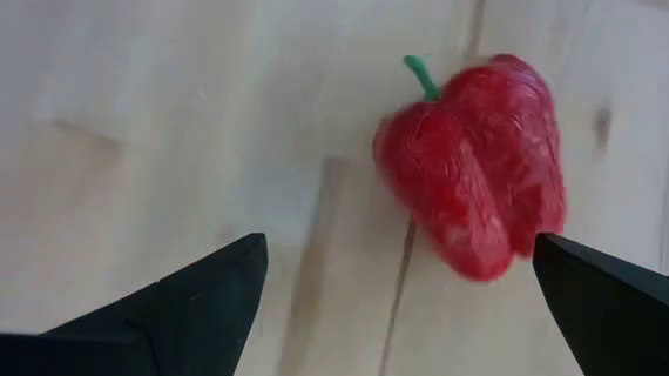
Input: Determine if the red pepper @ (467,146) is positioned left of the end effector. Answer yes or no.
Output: no
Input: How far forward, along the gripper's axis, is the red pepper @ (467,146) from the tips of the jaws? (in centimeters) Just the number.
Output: 2.9
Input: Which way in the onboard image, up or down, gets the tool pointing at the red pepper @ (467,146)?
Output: up
